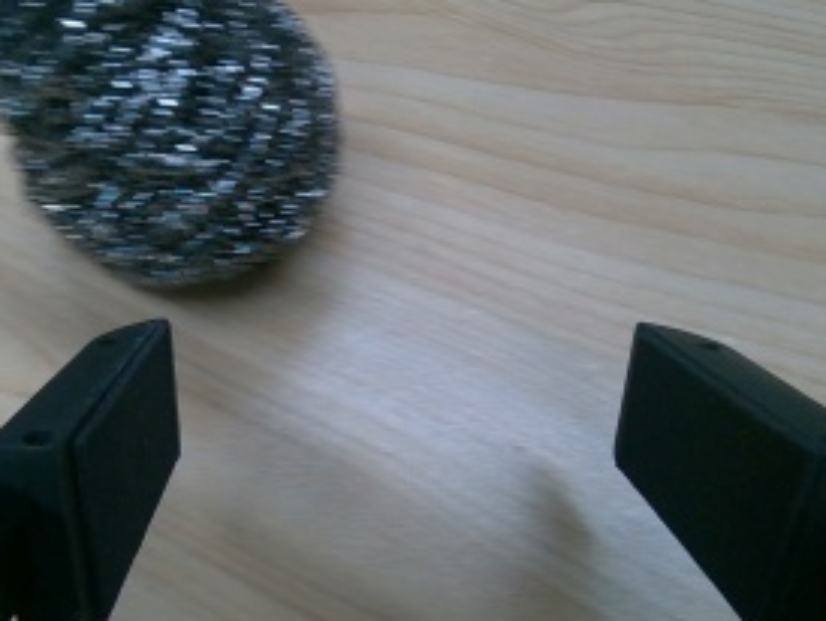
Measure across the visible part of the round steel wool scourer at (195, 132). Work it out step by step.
True size ≈ 5.4 cm
Edges: (10, 132), (336, 132)
Size in the image = 336 - 10 = 326 px
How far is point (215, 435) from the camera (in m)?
0.121
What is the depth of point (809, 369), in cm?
12.7
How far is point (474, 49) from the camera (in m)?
0.171
